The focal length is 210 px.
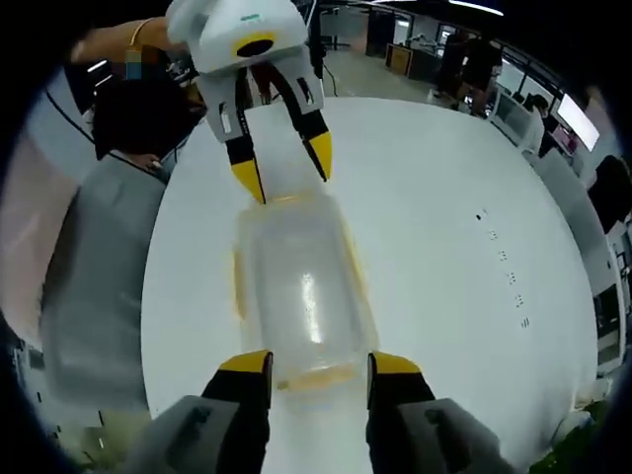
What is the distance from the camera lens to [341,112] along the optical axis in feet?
1.486

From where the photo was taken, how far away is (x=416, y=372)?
0.260 ft

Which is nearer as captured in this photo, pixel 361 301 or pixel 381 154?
pixel 361 301

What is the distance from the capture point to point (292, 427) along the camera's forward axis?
6.76 inches

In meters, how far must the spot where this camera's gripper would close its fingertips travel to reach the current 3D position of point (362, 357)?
0.110

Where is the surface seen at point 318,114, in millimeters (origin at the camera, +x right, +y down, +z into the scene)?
(1, -125, 156)

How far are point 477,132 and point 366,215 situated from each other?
645mm

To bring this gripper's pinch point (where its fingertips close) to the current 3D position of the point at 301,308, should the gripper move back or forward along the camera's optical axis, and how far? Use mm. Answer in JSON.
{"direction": "forward", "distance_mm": 109}

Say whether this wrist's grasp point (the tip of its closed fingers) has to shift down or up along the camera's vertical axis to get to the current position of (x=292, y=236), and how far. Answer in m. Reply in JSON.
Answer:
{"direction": "up", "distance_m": 0.078}

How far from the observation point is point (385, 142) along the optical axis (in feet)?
1.267

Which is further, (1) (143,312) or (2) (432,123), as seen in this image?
(2) (432,123)

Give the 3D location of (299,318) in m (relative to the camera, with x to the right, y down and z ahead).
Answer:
(-0.021, 0.075, 0.231)

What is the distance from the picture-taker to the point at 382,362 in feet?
0.306

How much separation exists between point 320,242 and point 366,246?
0.062 meters

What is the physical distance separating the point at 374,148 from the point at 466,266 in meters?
0.283

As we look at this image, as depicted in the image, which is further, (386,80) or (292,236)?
(386,80)

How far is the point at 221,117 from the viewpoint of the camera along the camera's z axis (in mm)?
132

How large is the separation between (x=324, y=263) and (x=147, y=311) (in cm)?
27.9

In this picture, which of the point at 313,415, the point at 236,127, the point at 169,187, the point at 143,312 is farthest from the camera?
the point at 169,187

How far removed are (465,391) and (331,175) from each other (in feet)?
1.283

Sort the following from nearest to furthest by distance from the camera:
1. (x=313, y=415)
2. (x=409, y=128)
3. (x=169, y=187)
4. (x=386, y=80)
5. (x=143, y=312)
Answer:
(x=313, y=415)
(x=143, y=312)
(x=169, y=187)
(x=409, y=128)
(x=386, y=80)

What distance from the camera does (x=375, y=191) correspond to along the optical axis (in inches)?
12.51

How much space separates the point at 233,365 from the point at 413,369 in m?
0.087

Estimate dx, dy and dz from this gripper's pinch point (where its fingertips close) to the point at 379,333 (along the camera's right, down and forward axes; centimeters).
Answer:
(6.1, 3.7, 9.4)

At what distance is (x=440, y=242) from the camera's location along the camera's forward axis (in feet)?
0.902

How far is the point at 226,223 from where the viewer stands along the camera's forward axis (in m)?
0.293

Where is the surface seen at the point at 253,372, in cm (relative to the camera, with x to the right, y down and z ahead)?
(-3.0, 5.5, 8.1)
